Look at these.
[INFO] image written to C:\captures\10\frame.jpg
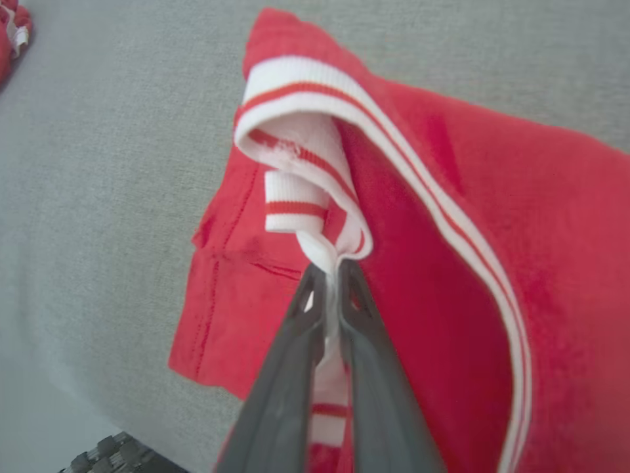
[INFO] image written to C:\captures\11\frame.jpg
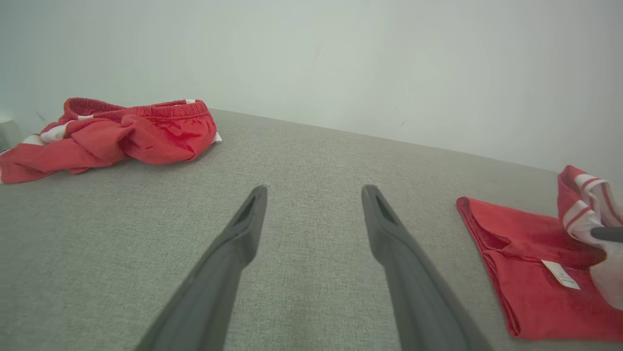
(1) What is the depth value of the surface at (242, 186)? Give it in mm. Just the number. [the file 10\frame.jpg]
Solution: 187
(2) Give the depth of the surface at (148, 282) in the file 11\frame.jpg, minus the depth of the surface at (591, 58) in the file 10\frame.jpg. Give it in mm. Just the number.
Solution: 39
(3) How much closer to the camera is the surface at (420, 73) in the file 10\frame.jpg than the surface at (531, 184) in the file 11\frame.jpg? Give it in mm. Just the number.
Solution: 265
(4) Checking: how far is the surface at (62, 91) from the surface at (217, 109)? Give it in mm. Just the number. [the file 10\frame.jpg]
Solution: 187
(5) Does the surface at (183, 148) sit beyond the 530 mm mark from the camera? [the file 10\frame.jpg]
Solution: No.
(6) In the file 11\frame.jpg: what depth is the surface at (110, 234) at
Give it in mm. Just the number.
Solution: 206
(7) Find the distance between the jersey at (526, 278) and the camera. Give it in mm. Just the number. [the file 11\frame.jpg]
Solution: 223
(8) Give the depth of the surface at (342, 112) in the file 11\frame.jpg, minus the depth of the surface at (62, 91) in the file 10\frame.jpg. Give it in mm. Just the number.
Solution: 355
